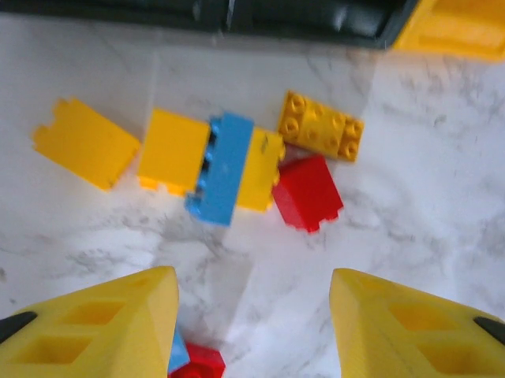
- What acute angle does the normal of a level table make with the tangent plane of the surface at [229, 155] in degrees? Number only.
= 89
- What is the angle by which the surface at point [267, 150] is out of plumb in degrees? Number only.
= 89
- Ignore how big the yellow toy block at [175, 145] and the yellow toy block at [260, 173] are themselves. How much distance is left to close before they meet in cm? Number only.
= 2.4
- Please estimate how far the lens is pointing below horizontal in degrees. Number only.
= 71
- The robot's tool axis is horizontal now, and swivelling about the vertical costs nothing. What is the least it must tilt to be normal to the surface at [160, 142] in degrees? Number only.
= 89
